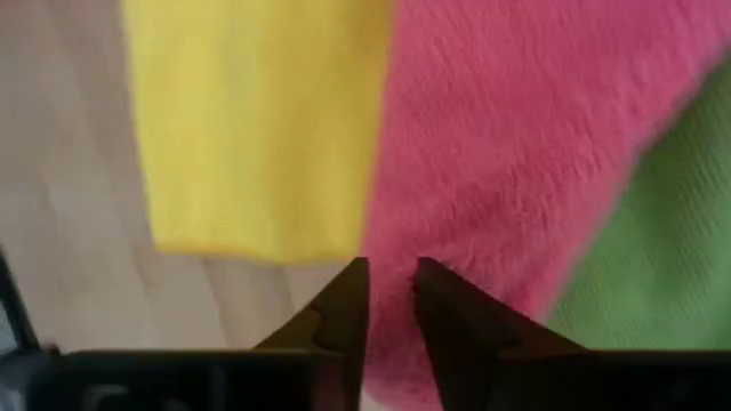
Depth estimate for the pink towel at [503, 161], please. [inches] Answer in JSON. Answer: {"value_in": 4.2}
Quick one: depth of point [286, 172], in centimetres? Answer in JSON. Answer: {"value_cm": 16.4}
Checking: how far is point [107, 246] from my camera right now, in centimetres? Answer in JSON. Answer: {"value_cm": 21.8}
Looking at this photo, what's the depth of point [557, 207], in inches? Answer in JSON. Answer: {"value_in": 4.1}
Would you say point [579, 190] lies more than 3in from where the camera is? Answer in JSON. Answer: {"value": true}
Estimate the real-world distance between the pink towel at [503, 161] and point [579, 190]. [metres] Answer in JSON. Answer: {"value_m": 0.023}
